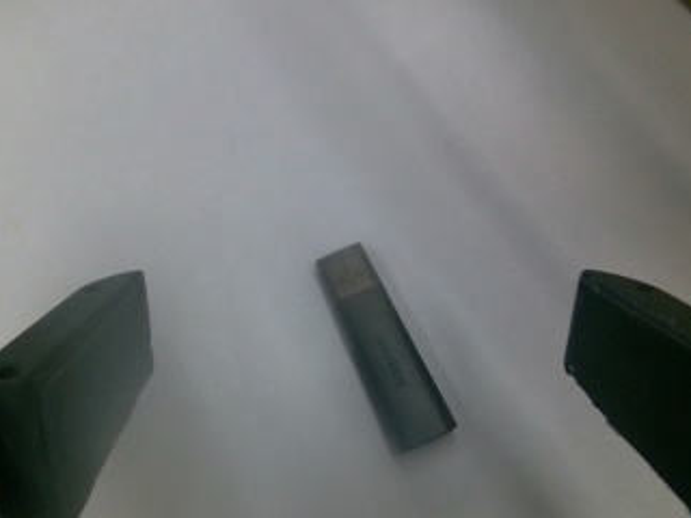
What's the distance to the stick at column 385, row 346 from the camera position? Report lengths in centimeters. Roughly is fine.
14 cm
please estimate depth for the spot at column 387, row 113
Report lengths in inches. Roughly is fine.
7 in
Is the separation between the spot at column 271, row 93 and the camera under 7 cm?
no
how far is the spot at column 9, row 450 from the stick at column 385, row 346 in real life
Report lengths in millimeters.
98 mm
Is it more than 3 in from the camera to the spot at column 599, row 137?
yes
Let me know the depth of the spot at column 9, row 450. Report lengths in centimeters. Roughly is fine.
6 cm
